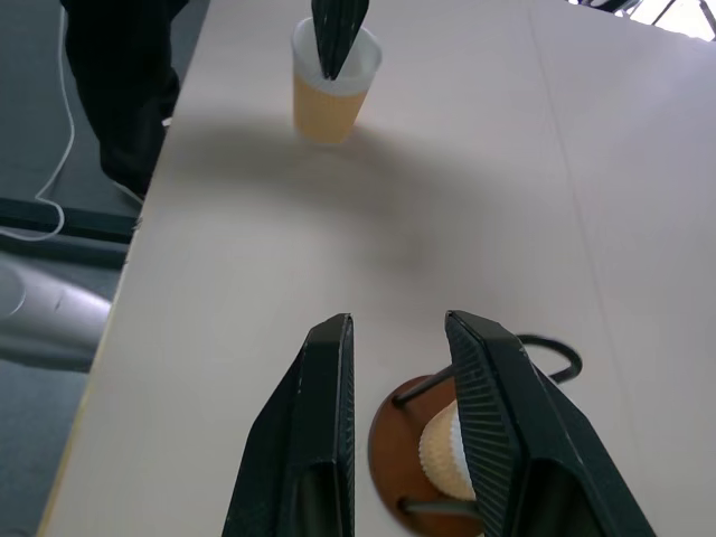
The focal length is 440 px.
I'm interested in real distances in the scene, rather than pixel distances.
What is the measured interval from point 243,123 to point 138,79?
65.1 centimetres

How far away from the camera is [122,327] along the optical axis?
11.40 inches

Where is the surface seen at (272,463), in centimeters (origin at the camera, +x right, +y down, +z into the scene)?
(-1.1, 2.8, 6.3)

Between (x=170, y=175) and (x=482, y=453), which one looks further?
(x=170, y=175)

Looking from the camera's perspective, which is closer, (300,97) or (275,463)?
(275,463)

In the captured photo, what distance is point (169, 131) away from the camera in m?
0.369

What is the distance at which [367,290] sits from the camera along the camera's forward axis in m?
0.345

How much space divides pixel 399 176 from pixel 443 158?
0.055m

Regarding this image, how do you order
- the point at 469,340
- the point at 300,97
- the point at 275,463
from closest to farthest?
the point at 275,463
the point at 469,340
the point at 300,97

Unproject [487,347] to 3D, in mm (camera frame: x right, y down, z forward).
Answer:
(24, 14, 78)

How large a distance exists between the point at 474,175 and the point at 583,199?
4.78 inches

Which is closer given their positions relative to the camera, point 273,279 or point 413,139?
point 273,279

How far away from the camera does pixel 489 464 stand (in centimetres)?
7.1

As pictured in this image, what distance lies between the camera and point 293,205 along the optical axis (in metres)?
0.364

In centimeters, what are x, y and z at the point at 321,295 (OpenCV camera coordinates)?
(-2.3, 2.1, 33.4)

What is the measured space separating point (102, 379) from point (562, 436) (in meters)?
0.285

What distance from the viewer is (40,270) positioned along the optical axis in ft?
1.370

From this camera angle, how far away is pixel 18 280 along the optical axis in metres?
0.391

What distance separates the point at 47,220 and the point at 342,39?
1.039 m

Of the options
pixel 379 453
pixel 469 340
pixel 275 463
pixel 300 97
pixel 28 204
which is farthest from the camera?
pixel 28 204

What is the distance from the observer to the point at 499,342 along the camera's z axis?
0.079 meters

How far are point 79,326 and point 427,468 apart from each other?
0.357 metres

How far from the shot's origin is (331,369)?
0.075m
